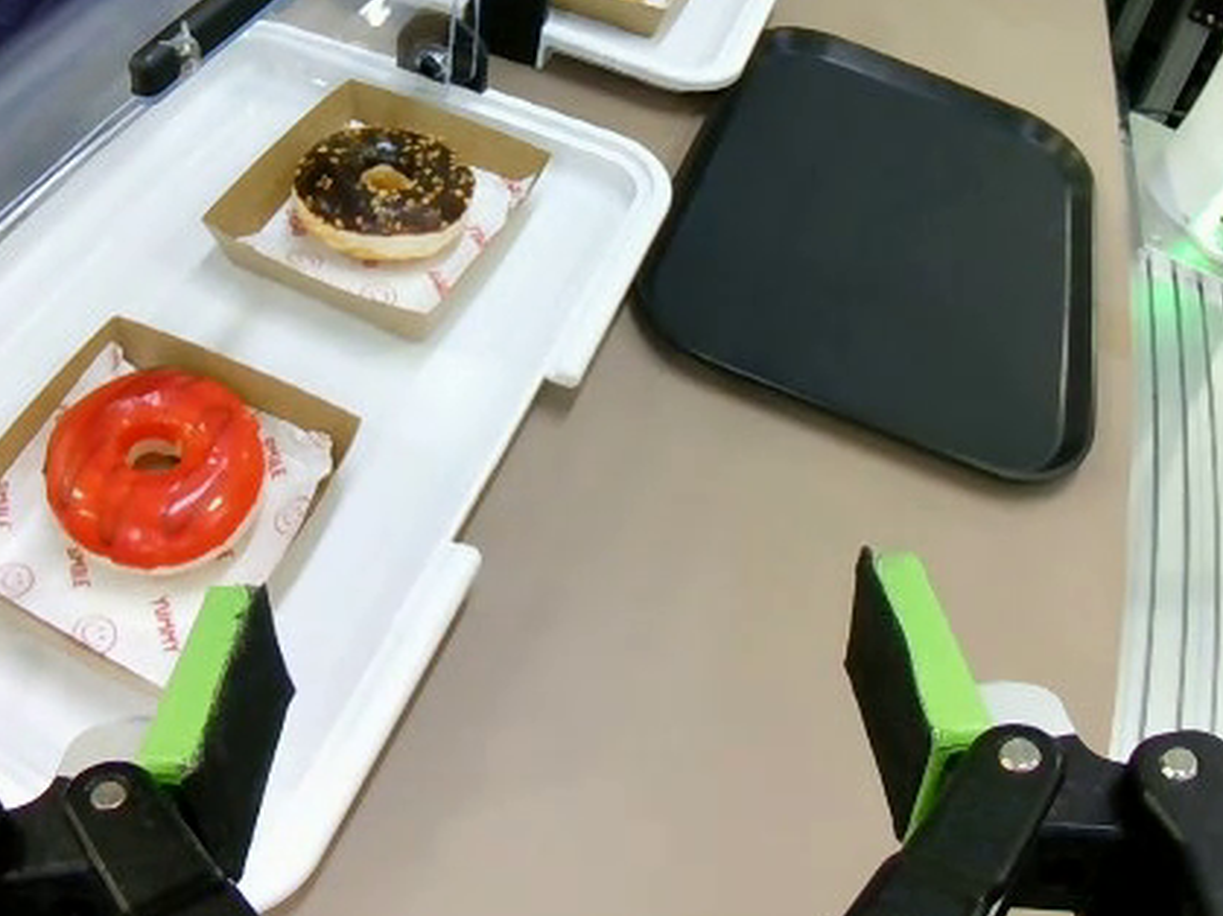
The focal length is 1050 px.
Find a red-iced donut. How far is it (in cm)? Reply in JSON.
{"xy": [138, 509], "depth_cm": 39.1}
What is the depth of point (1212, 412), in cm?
72.6
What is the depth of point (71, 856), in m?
0.089
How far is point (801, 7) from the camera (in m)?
0.782
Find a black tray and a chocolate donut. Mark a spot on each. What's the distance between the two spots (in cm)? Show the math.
Black tray: pixel (877, 243), depth ≈ 59.9 cm
Chocolate donut: pixel (383, 193), depth ≈ 53.3 cm
Offset across the image ≈ 28.4 cm
Depth offset = 59.9 − 53.3 = 6.6 cm
Straight-line distance = √(offset across the image² + depth offset²) = √(28.4² + 6.6²) = 29.2 cm
